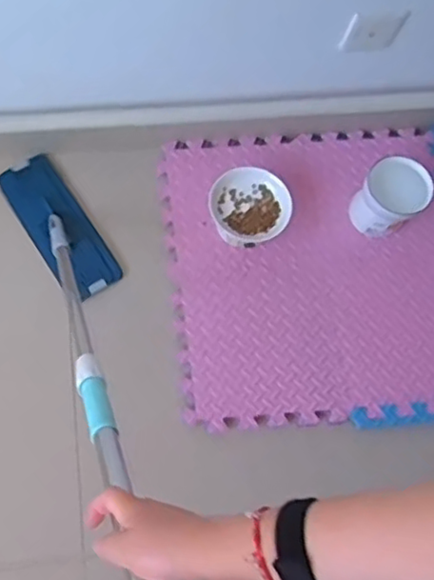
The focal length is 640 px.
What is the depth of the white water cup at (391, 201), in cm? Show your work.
Edges: (349, 220), (427, 169)
True size ≈ 18.7 cm
Size in the image = sqrt((427 - 349)^2 + (220 - 169)^2) = 93 px
Distance from the camera = focal length * true size / size in the image = 640 * 18.7 / 93 = 128.7 cm
